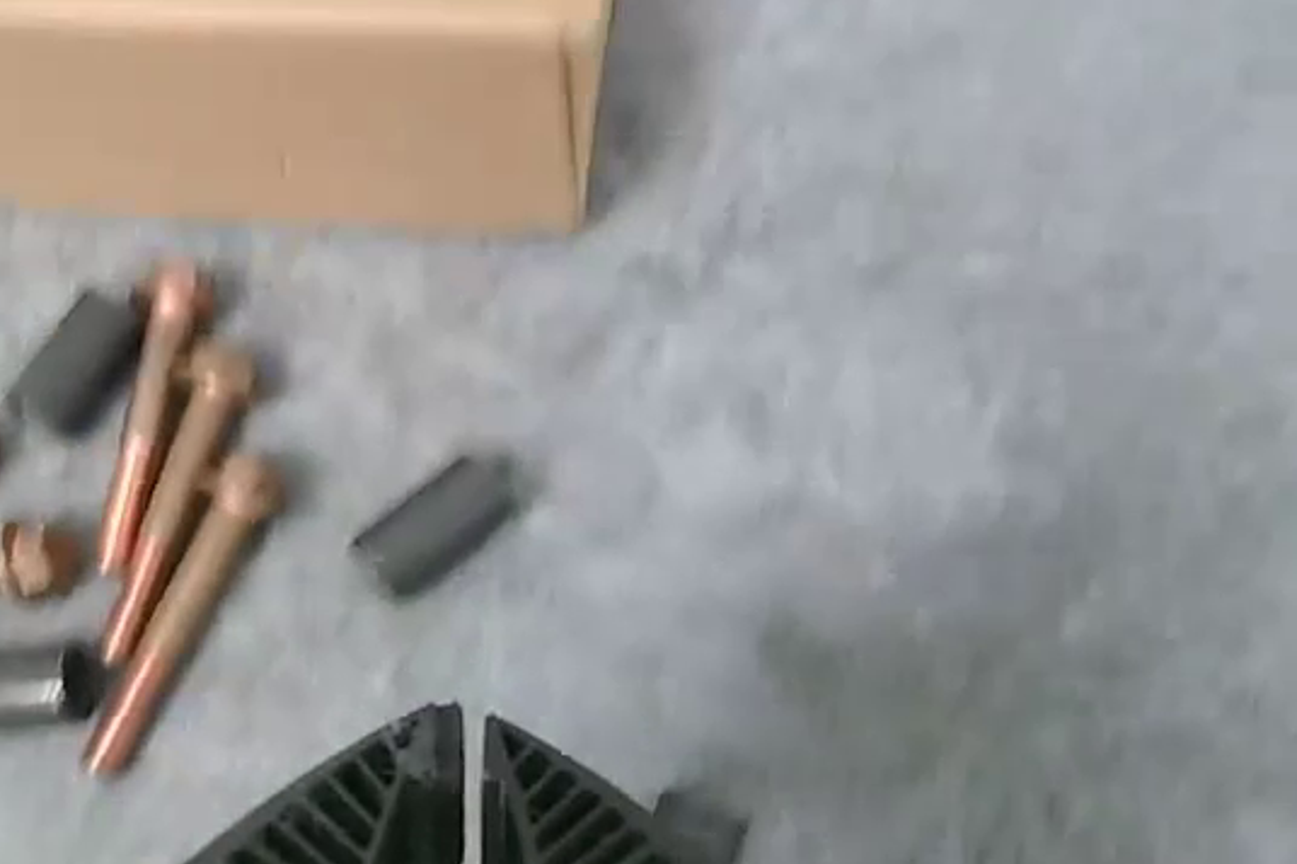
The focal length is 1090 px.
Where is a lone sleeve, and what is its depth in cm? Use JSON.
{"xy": [431, 516], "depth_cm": 23.0}
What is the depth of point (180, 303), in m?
0.25
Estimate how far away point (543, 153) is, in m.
0.22
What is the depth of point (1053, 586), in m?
0.23
